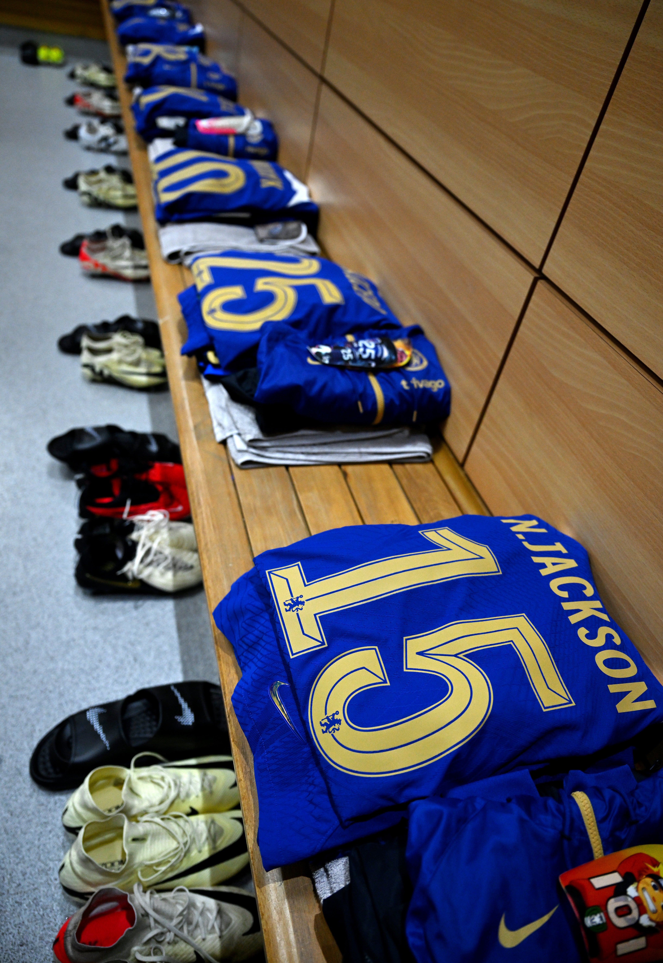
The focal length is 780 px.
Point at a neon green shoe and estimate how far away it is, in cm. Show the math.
Location: (153, 791)
Edge pixels: (66, 804), (236, 779)
Span in the image = √((236 - 66)² + (804 - 779)²) = 172 px
Real span ≈ 23.8 cm
Distance from the camera = focal length · real span / span in the image = 780 · 23.8 / 172 = 107.9 cm
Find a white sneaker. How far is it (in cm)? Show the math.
Location: (155, 852)
Edge pixels: (61, 866), (245, 841)
Span in the image = √((245 - 61)² + (866 - 841)²) = 186 px
Real span ≈ 24.8 cm
Distance from the camera = focal length · real span / span in the image = 780 · 24.8 / 186 = 104.0 cm
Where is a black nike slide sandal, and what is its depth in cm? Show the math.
Location: (134, 732)
Edge pixels: (30, 763), (222, 707)
Span in the image = √((222 - 30)² + (763 - 707)²) = 200 px
Real span ≈ 29.4 cm
Distance from the camera = focal length · real span / span in the image = 780 · 29.4 / 200 = 114.7 cm
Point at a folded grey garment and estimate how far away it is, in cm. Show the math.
Location: (307, 440)
Edge pixels: (213, 425), (432, 453)
Span in the image = √((432 - 213)² + (453 - 425)²) = 221 px
Real span ≈ 34.7 cm
Distance from the camera = focal length · real span / span in the image = 780 · 34.7 / 221 = 122.5 cm
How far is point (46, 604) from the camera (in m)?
1.328
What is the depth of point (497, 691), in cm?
80.9
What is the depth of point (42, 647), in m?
1.268
